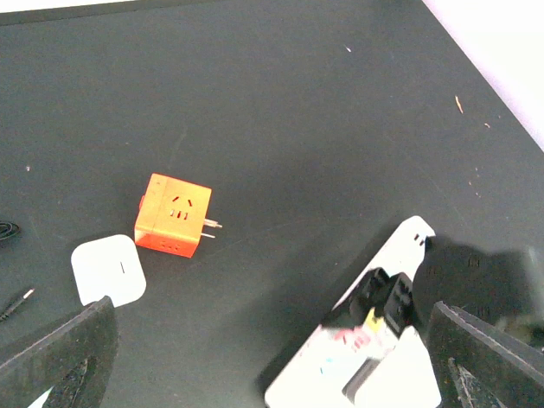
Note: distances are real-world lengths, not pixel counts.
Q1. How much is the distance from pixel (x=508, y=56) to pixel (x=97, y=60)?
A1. 76.6 centimetres

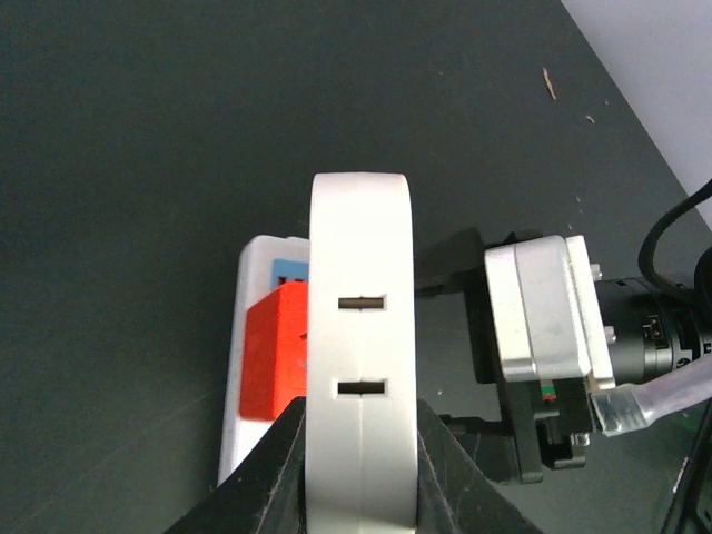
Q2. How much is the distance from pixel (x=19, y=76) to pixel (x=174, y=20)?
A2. 10.2 centimetres

